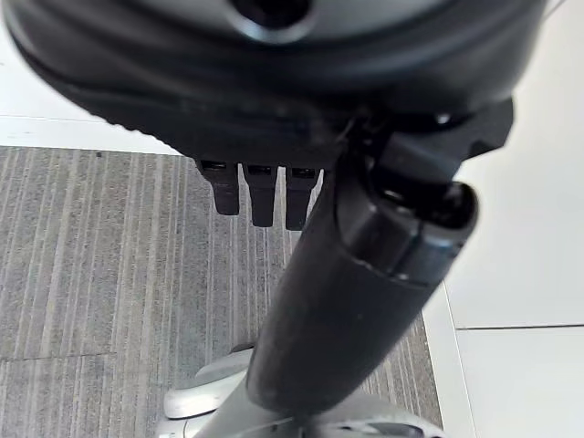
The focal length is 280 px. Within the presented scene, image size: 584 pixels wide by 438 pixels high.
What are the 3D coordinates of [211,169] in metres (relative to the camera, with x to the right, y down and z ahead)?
(-0.034, -0.022, 0.102)

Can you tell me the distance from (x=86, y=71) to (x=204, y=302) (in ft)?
1.89

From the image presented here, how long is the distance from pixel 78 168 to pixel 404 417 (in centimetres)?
74.9

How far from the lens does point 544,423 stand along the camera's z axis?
394mm

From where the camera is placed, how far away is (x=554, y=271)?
38.0 cm

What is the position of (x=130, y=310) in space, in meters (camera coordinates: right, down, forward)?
(-0.335, 0.159, 0.538)

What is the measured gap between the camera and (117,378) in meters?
0.50

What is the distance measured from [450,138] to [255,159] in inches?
1.87

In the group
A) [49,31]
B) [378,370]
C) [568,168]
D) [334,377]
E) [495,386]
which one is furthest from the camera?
[378,370]

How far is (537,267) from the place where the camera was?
0.40 meters

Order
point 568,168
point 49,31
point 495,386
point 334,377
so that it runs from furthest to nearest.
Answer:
point 495,386 → point 568,168 → point 334,377 → point 49,31

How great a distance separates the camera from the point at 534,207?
40.6cm

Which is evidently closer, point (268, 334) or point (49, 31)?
point (49, 31)

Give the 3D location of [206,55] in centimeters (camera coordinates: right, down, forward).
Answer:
(-1.6, -2.9, 4.7)

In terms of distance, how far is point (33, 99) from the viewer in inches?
18.61

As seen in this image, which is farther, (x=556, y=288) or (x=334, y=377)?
(x=556, y=288)

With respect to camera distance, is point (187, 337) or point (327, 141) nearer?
point (327, 141)

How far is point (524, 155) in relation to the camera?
418 mm

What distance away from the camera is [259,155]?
0.07 m

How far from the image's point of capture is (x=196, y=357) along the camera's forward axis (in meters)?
0.54

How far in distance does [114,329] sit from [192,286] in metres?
0.15

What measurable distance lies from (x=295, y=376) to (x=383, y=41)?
78 mm

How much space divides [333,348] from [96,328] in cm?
61.9
